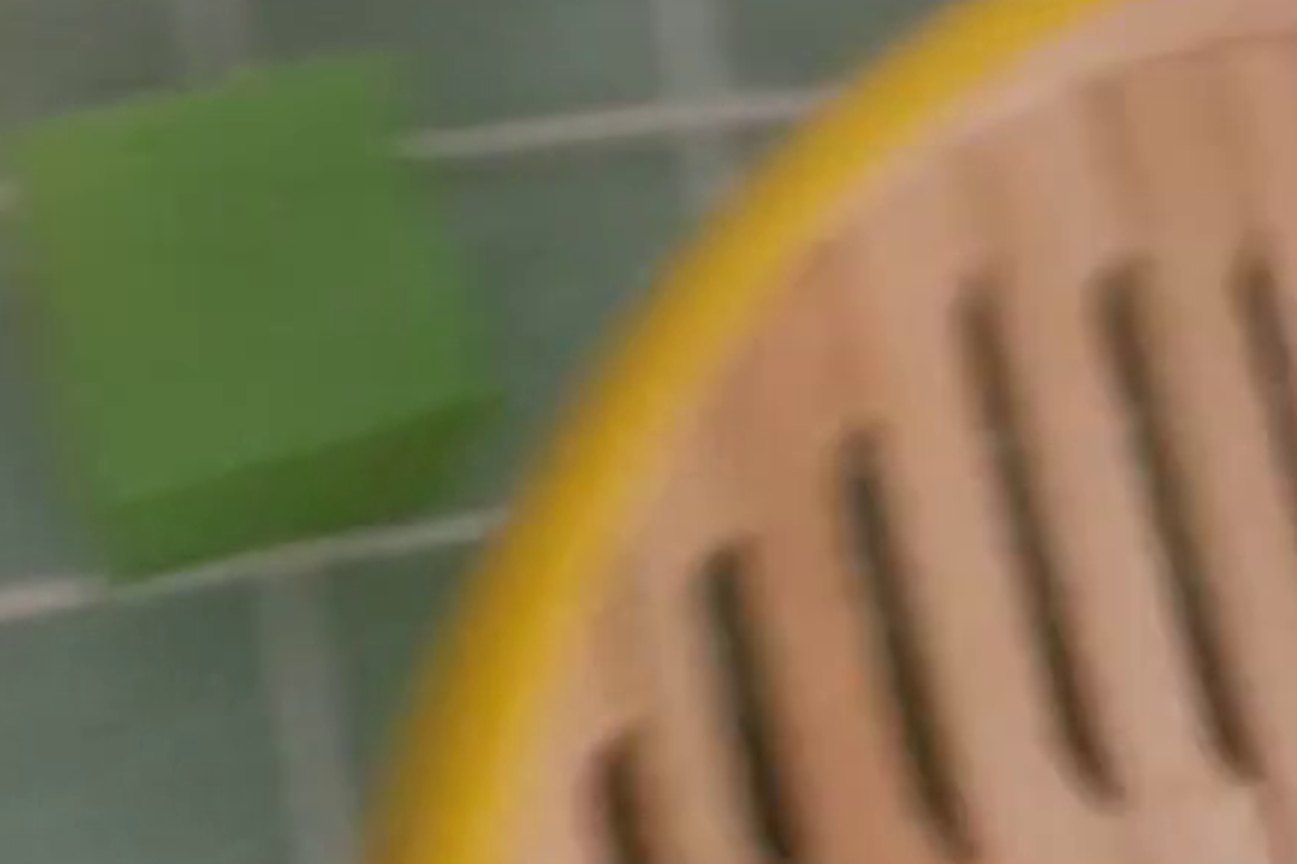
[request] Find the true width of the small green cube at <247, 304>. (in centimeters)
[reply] 3.7 centimeters.
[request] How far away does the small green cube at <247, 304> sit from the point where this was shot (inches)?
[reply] 9.2 inches.
